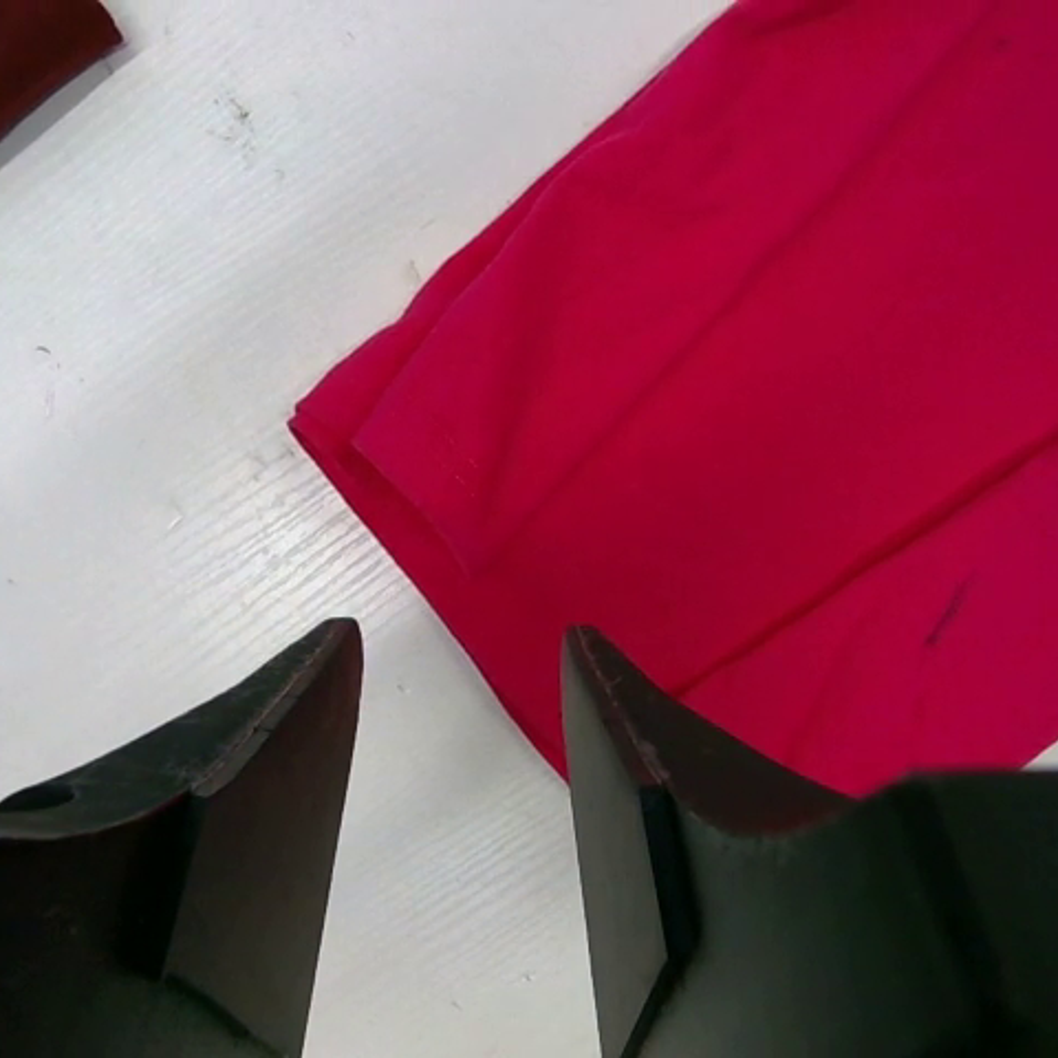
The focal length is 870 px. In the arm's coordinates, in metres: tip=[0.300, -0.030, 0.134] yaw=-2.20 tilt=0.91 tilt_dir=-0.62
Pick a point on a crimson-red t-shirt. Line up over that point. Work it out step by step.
Crimson-red t-shirt: pixel (856, 375)
Where the gripper would land: (477, 607)
Error right in the picture ≈ 0.116 m
Error up in the picture ≈ 0.071 m
Picture right, in the arm's axes = (cos(yaw), sin(yaw)) = (cos(-2.20), sin(-2.20)) = (-0.589, -0.808)
Picture up, in the arm's axes = (-sin(yaw), cos(yaw)) = (0.808, -0.589)
Move = error right · picture right + error up · picture up = 0.116 · (-0.589, -0.808) + 0.071 · (0.808, -0.589) = (-0.011, -0.136) m
Goal = tip + move = (0.300, -0.030) + (-0.011, -0.136) = (0.289, -0.166) m
Distance to move = √((-0.011)² + (-0.136)²) = 0.136 m
Lined up already (within 0.02 m)? 0.136 ≥ 0.02, so no
